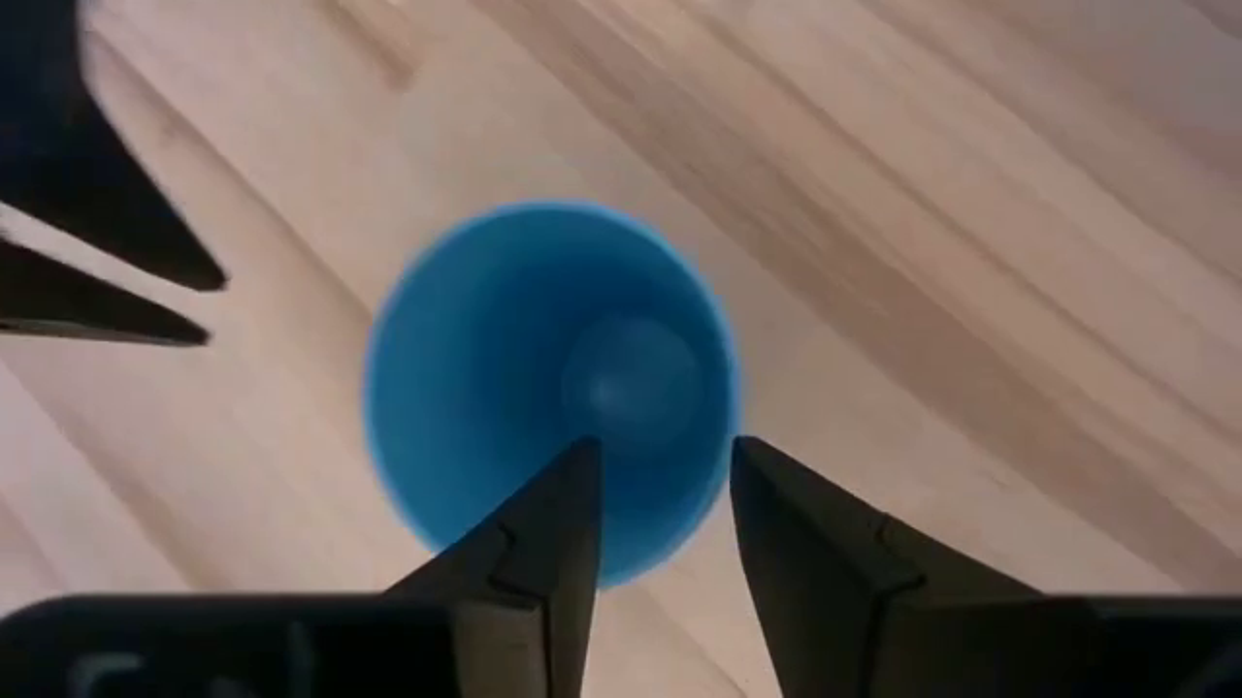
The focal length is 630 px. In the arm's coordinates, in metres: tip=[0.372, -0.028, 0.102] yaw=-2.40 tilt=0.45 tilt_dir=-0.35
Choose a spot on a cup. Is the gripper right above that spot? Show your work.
Cup: at (550, 336)
Spot straight below the gripper: (717, 420)
Gap right in the image ≈ -0.053 m
Gap up in the image ≈ 0.028 m
Image right, in the arm's axes = (cos(yaw), sin(yaw)) = (cos(-2.40), sin(-2.40)) = (-0.737, -0.675)
Image up, in the arm's axes = (-sin(yaw), cos(yaw)) = (0.675, -0.737)
Move = gap right * image right + gap up * image up = -0.053 * (-0.737, -0.675) + 0.028 * (0.675, -0.737) = (0.058, 0.015) m
New position = tip + move = (0.372, -0.028) + (0.058, 0.015) = (0.430, -0.013) m
Length of the move = sqrt(0.058^2 + 0.015^2) = 0.060 m
Lined up (within 0.02 m)? 0.060 >= 0.02, so no
